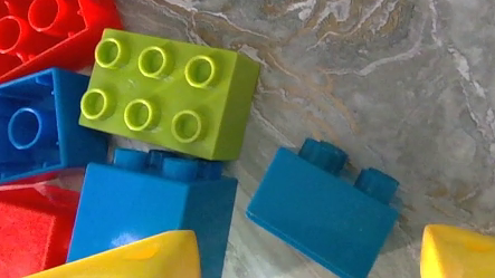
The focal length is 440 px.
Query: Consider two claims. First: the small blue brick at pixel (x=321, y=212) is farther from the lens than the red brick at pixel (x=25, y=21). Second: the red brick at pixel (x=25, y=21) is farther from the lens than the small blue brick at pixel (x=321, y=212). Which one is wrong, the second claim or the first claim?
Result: The first claim
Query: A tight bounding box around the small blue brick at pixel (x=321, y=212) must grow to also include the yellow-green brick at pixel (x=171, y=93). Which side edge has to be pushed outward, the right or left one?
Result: Left
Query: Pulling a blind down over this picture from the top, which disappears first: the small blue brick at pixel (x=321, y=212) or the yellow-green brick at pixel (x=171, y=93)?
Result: The yellow-green brick
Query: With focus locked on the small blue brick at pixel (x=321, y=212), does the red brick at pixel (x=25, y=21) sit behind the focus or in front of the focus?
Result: Behind the focus
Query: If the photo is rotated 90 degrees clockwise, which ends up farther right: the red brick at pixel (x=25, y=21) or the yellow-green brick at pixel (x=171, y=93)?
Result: The red brick
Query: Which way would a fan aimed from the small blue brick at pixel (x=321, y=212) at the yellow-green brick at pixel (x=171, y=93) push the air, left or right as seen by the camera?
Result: Left
